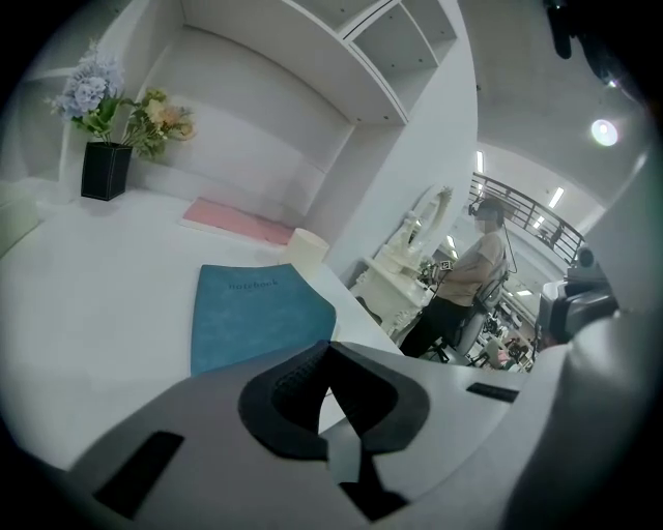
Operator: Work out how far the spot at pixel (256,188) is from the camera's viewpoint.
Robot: 18.4 inches
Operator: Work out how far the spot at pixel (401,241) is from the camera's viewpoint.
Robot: 42.2 inches
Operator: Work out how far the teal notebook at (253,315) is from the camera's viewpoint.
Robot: 7.2 inches
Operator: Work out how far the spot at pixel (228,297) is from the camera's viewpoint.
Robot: 7.2 inches
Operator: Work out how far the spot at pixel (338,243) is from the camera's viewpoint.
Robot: 19.0 inches
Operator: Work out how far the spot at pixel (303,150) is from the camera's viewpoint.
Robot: 18.6 inches
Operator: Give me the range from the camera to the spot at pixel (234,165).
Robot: 15.4 inches
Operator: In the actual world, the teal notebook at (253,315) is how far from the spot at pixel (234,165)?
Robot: 18.3 inches
